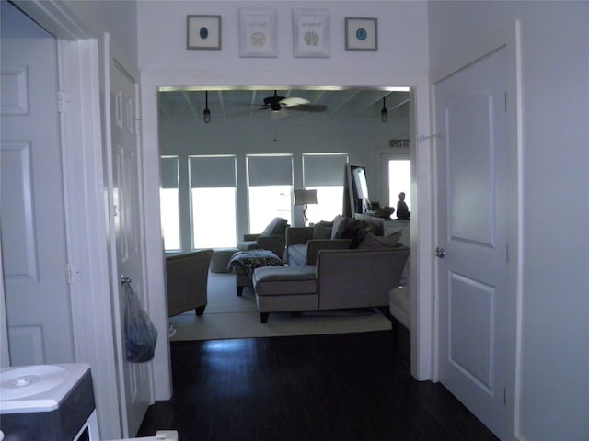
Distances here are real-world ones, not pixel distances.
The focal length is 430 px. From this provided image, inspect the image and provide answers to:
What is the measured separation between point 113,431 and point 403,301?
7.25 ft

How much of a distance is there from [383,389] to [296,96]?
16.2 feet

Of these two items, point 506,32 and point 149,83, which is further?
point 149,83

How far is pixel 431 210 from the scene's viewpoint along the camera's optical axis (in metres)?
2.90

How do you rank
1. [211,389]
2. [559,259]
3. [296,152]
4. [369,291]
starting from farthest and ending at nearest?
[296,152], [369,291], [211,389], [559,259]

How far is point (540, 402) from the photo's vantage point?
1899 mm

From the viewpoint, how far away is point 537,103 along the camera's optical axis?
186 centimetres

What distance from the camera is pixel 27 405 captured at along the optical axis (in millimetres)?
901

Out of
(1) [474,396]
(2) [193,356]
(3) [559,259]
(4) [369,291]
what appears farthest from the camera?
(4) [369,291]

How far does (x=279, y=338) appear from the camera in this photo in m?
3.97

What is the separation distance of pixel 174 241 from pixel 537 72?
7273 mm

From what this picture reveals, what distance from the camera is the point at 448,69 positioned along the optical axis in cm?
259

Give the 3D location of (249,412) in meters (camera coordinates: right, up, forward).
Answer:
(-0.27, -1.17, 2.61)

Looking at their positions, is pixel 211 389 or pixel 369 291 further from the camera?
pixel 369 291

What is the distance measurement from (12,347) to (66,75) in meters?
1.19

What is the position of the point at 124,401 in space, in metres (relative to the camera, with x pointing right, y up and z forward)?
(-0.83, -0.89, 2.11)

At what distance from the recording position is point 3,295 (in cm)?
146

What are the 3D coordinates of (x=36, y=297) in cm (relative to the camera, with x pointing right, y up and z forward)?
(-112, -33, 186)

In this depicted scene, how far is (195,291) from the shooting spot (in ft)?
14.6

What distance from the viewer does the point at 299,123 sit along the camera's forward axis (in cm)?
818

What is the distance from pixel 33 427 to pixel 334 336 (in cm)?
328

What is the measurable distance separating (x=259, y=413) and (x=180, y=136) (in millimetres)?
6325
